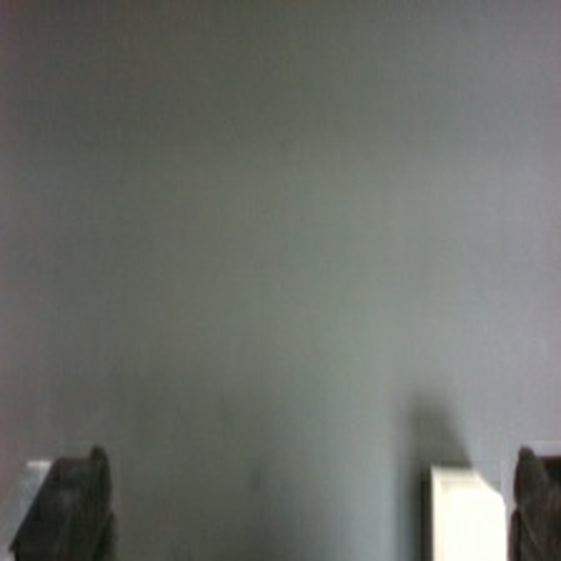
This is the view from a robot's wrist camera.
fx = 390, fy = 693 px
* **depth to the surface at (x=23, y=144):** 22.0cm.
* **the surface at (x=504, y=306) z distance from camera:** 19.2cm.
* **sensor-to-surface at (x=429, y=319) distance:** 19.5cm.
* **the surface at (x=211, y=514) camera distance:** 20.1cm.
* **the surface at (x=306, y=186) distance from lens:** 20.4cm.
